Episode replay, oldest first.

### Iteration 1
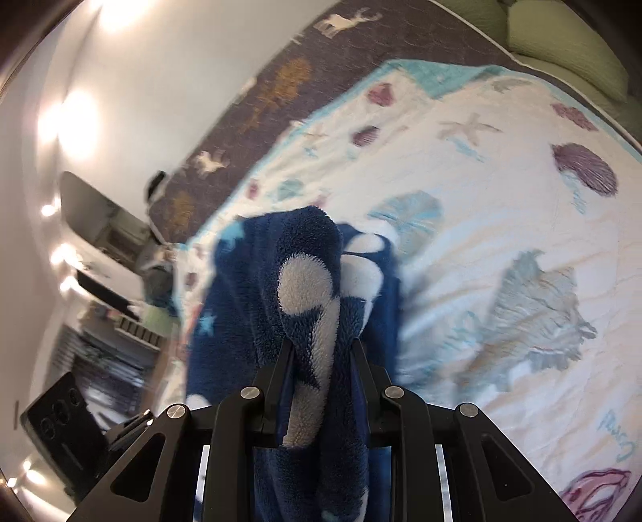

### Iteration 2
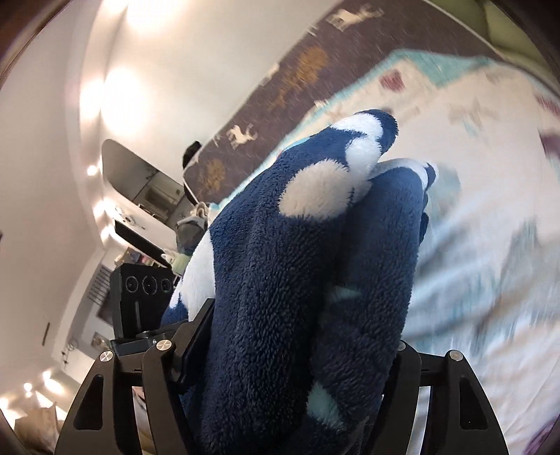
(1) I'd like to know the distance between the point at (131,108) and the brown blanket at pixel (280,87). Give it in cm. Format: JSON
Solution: {"estimate_cm": 136.2}
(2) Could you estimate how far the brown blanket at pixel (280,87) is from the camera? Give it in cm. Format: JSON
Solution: {"estimate_cm": 84.7}
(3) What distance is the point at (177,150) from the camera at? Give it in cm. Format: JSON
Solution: {"estimate_cm": 149.5}
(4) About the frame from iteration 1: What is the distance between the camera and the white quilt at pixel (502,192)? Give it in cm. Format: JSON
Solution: {"estimate_cm": 18.4}
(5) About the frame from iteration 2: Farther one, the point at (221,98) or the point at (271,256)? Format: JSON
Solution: {"estimate": "point at (221,98)"}
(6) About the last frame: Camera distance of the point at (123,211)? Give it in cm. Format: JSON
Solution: {"estimate_cm": 264.1}
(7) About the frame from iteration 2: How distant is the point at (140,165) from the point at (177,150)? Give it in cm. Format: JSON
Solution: {"estimate_cm": 207.2}
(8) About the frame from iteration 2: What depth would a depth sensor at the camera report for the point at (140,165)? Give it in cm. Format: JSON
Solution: {"estimate_cm": 283.9}
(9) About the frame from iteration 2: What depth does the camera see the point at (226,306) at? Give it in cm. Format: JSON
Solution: {"estimate_cm": 7.8}
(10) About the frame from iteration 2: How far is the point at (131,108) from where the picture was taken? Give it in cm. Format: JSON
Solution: {"estimate_cm": 120.2}
